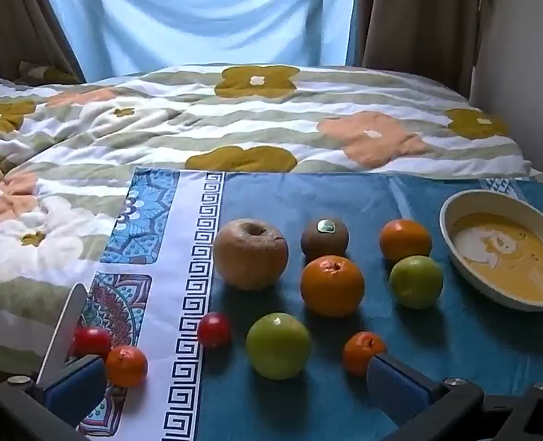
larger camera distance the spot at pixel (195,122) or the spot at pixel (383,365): The spot at pixel (195,122)
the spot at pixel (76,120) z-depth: 44.4 inches
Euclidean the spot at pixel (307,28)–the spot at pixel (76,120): 42.8 inches
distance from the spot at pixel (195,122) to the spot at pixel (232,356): 36.6 inches
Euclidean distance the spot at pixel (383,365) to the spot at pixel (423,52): 69.6 inches
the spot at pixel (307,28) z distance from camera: 66.0 inches
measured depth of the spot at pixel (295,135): 41.8 inches
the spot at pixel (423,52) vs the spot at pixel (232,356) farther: The spot at pixel (423,52)
